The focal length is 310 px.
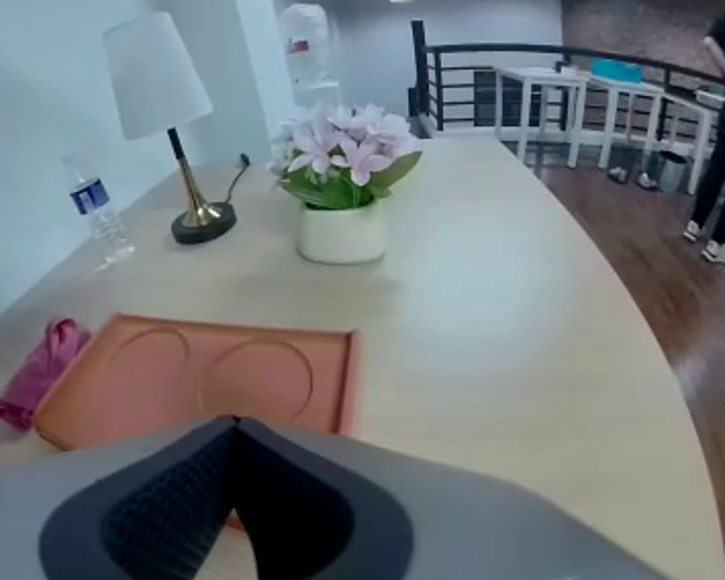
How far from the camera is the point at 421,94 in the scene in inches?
154.34

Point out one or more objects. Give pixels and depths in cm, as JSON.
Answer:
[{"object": "cloth", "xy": [41, 370], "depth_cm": 22.5}, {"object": "tray", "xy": [209, 370], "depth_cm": 21.2}]

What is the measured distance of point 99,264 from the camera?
0.46 m

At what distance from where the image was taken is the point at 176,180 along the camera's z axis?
0.80 m

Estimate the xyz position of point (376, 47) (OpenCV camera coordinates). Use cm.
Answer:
(53.2, -398.2, 456.6)

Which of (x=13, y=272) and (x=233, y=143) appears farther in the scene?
(x=233, y=143)

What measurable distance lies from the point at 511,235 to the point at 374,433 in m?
0.36

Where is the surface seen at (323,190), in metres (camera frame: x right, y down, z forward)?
(-0.043, -0.122, 0.375)

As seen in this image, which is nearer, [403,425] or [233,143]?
[403,425]

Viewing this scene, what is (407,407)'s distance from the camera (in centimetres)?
27.7

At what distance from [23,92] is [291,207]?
0.67 meters

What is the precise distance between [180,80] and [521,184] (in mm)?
632

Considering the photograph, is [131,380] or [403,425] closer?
[131,380]

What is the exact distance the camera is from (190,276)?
1.390 ft

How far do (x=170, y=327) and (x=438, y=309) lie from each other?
283mm

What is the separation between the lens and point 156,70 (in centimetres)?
31.1

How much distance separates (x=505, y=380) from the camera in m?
0.30

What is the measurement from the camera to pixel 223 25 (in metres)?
0.86
